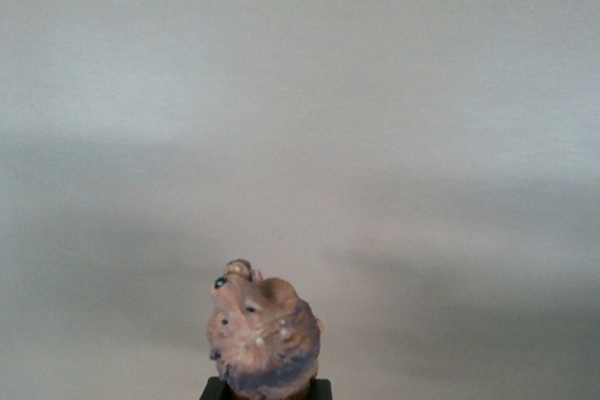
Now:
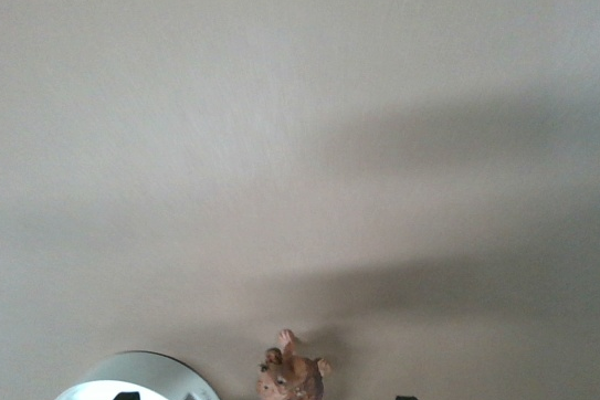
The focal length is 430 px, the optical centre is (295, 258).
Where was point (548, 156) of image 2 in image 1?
[51, 146]
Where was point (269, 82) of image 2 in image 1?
out of view
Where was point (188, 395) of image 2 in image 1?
out of view
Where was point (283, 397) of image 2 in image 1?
moved
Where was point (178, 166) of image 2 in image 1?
out of view
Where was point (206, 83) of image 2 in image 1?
out of view
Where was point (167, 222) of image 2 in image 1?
out of view
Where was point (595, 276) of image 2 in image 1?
[86, 251]
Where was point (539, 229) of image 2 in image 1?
[46, 202]
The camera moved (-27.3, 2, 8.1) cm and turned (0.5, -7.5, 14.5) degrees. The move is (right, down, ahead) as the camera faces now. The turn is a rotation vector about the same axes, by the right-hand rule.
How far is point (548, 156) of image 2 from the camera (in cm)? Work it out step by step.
Match in image 1: (51, 146)
Lens distortion: small
Corrected for the turn = (51, 146) rotated by (-0.5, 7.5, -14.5) degrees = (103, 211)
Parallax in x = 103 - 548 = -445 px
Pixels from centre = 103 - 295 = -192 px
Depth = (focal length * move right - pixels from centre * move ahead) / parallax = (430 * (-27.3) - (-192) * 8.1) / (-445) = (-11739 - (-1555.2)) / (-445) = -10183.8 / (-445) = 22.9 cm
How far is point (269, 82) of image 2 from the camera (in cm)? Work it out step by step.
Match in image 1: out of view, so can't triangulate
Estimated depth: about 23.5 cm
